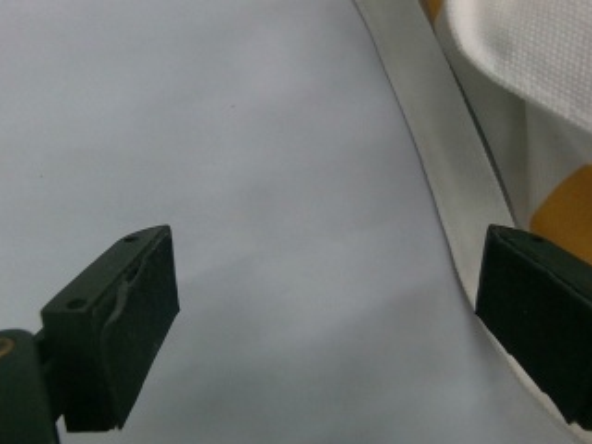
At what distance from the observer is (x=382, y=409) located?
0.14 meters

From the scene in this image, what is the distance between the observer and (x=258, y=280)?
0.470 feet

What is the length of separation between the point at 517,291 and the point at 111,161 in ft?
0.43

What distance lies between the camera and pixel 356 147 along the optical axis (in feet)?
0.53

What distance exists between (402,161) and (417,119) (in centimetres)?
1.9

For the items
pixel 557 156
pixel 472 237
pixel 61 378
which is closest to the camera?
pixel 61 378

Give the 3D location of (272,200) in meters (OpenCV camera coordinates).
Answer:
(-0.009, -0.008, 0.150)

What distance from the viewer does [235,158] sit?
0.496ft

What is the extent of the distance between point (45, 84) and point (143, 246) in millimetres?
99

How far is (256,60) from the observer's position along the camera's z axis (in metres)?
0.16

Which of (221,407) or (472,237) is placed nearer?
(221,407)

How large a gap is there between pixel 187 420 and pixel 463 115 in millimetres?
151

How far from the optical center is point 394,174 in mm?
162

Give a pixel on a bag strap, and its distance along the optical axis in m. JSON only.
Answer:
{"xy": [441, 176], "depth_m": 0.160}

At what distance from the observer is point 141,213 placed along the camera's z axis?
0.14 m

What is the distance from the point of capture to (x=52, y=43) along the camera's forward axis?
0.15m

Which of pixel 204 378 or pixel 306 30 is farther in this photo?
pixel 306 30

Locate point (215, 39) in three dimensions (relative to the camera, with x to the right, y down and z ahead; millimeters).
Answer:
(-32, -73, 160)
